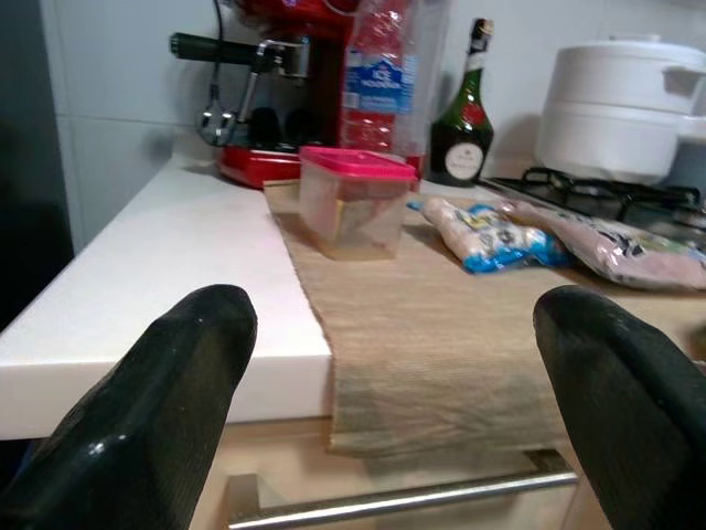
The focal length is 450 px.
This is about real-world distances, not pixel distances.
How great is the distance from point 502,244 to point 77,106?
0.603 meters

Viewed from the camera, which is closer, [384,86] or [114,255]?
[114,255]

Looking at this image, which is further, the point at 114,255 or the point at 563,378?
the point at 114,255

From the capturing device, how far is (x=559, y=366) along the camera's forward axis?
0.091 m

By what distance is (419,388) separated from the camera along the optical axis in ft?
0.698

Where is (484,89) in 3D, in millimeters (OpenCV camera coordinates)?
(215, -299, 749)

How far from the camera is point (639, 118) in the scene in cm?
57.7

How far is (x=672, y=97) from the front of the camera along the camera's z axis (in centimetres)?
57.1

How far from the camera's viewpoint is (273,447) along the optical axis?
0.728 ft

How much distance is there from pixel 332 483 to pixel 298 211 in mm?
248

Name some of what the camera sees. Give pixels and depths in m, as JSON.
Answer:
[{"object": "drawer rail", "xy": [403, 499], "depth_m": 0.235}]

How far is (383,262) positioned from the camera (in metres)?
0.313

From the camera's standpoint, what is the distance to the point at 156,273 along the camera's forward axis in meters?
0.254

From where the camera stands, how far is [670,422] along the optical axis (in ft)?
0.198

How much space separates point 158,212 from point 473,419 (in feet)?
0.959

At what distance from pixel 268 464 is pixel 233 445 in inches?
0.88

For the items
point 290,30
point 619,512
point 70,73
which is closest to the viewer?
point 619,512

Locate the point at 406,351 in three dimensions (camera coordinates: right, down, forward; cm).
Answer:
(2.4, 4.0, 21.2)
